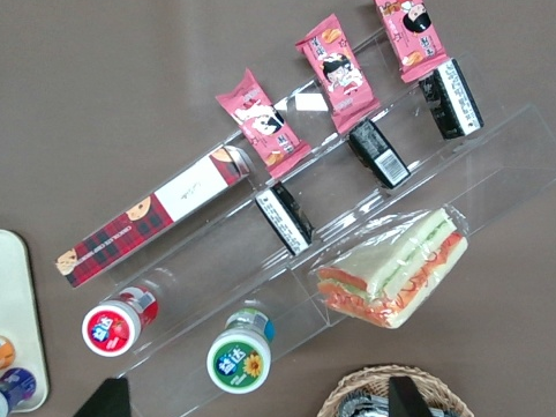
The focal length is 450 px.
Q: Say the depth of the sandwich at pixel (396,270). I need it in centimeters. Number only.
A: 36.1
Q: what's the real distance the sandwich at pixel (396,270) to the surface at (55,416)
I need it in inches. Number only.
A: 22.5
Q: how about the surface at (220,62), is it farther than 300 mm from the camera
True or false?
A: true
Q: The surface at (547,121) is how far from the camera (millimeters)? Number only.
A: 567
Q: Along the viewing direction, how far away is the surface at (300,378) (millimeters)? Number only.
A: 618
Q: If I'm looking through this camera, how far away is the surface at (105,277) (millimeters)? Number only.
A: 620
